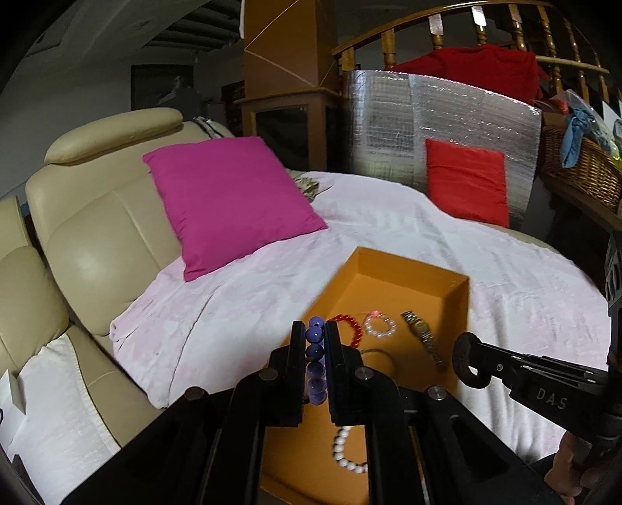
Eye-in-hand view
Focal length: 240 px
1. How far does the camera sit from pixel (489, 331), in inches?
Approximately 11.8 in.
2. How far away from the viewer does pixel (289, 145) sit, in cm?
Approximately 100.2 cm.
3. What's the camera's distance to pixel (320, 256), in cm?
Approximately 51.5 cm.
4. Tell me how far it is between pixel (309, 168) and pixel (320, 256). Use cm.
Approximately 66.4 cm.
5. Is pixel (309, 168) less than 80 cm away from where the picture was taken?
Nope.
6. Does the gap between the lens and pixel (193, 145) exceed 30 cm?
Yep.
